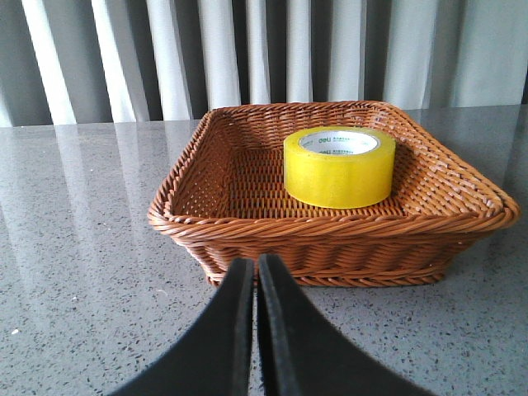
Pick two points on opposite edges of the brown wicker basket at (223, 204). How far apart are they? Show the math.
True span ≈ 24.7 cm
Edge pixels: (157, 193), (505, 193)
Span in the image = 505 - 157 = 348 px
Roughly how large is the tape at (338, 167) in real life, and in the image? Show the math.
True span ≈ 10.5 cm
Edge pixels: (284, 167), (393, 167)
Span in the image = 393 - 284 = 109 px
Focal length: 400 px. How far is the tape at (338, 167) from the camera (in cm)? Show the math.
Depth = focal length · true span / span in the image = 400 · 10.5 / 109 = 38.5 cm
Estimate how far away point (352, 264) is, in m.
0.28
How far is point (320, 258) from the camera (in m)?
0.28
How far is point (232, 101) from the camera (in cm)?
77.4
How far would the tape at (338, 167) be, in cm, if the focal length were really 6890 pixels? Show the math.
Depth = focal length · true span / span in the image = 6890 · 10.5 / 109 = 663.7 cm
